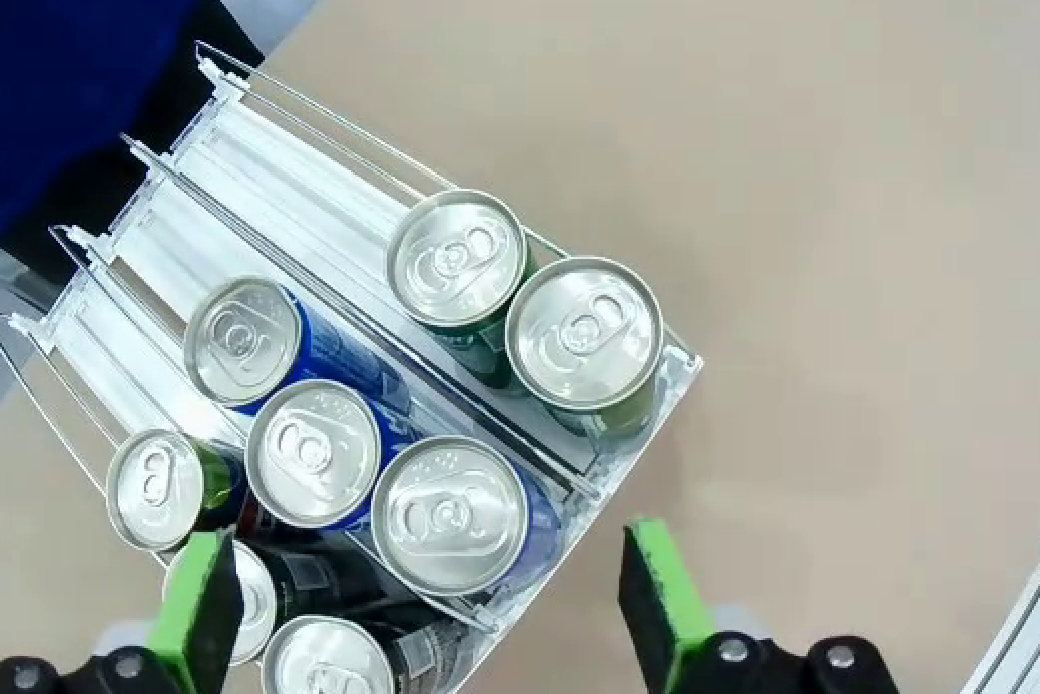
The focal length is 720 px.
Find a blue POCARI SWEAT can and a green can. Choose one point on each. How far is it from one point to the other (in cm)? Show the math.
Blue POCARI SWEAT can: at (461, 520), depth ≈ 22.4 cm
Green can: at (177, 484), depth ≈ 27.7 cm
Gap in the image plane ≈ 11.4 cm
Depth gap = 27.7 - 22.4 = 5.3 cm
Straight-line distance = √(gap in the image plane² + depth gap²) = √(11.4² + 5.3²) = 12.6 cm
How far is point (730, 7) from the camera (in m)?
0.41
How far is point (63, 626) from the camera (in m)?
0.41
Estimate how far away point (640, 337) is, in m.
0.23
